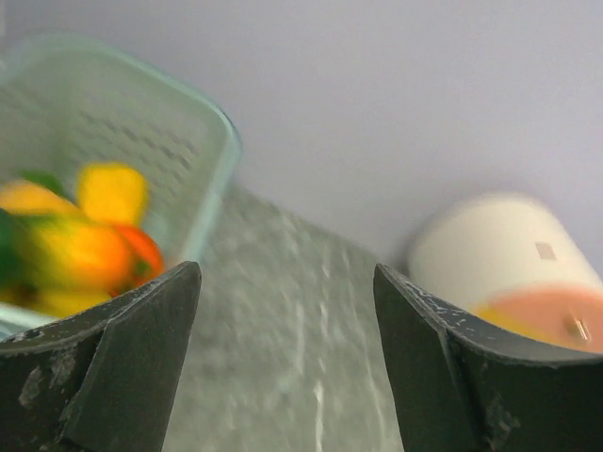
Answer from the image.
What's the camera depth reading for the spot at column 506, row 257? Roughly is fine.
It's 18 in away.

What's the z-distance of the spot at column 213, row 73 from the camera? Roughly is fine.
The spot at column 213, row 73 sits about 18 in away.

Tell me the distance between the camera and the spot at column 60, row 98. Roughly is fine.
It's 14 in away.

